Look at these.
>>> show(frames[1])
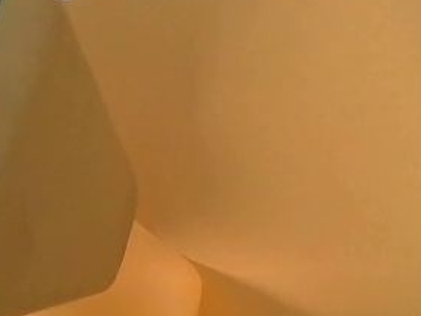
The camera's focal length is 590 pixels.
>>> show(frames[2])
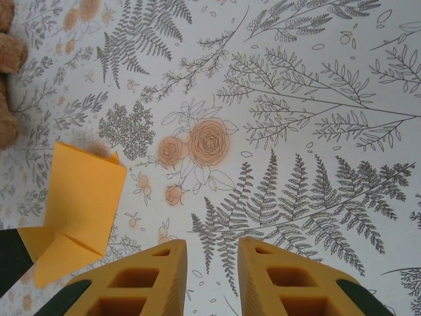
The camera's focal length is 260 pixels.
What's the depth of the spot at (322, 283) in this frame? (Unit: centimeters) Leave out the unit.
6.3
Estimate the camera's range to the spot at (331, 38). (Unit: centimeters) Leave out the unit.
17.4
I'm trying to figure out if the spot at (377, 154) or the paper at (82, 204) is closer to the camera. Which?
spot at (377, 154)
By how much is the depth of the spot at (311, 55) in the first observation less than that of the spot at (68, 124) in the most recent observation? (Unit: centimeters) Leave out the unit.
22.2
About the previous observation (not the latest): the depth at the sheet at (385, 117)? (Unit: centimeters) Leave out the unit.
9.5
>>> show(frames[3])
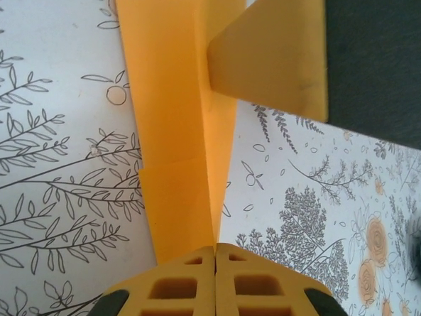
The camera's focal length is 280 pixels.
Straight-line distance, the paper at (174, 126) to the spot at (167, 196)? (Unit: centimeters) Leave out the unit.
2.7
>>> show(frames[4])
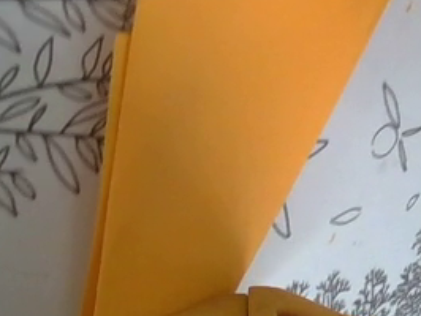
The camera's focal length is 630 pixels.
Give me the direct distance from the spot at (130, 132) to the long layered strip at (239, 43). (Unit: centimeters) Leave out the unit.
1.8
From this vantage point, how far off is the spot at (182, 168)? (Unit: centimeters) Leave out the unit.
8.1
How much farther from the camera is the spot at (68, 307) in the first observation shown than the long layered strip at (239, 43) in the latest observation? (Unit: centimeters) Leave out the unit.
2.5
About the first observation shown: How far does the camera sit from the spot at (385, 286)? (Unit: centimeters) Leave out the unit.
8.8
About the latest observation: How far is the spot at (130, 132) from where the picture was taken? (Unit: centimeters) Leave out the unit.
7.6
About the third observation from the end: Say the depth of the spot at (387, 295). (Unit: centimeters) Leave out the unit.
14.8
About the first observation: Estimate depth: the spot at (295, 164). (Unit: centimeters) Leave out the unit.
9.8
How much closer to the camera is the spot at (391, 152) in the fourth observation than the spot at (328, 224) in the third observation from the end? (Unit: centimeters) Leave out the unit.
5.3
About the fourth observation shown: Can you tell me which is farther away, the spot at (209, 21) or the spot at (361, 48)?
spot at (361, 48)
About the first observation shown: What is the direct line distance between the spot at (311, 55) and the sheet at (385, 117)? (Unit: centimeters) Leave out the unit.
1.7
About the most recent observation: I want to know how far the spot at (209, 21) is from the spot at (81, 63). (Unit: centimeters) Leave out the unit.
1.7
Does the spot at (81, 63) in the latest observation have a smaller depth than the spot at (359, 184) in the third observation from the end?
yes
